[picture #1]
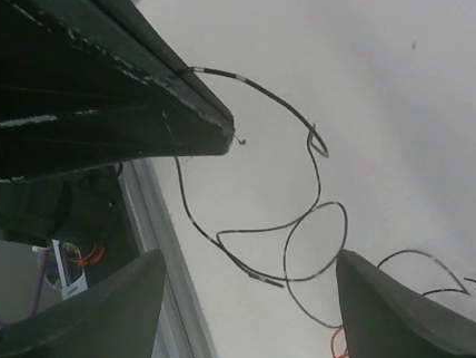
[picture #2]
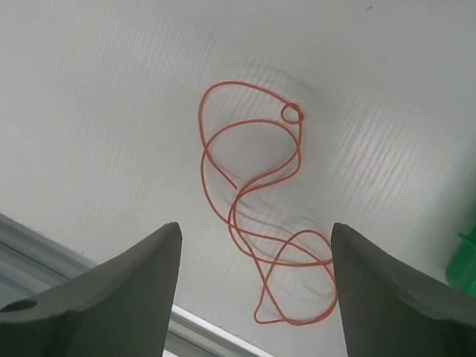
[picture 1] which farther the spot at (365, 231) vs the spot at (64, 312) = The spot at (365, 231).
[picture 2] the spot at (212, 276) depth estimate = 311 millimetres.
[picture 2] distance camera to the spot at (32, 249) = 333 millimetres.
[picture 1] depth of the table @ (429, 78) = 345 millimetres.
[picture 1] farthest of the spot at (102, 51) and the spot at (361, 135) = The spot at (361, 135).
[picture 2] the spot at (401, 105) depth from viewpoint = 267 millimetres.
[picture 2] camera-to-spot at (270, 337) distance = 312 millimetres.
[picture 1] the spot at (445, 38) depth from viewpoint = 348 millimetres.
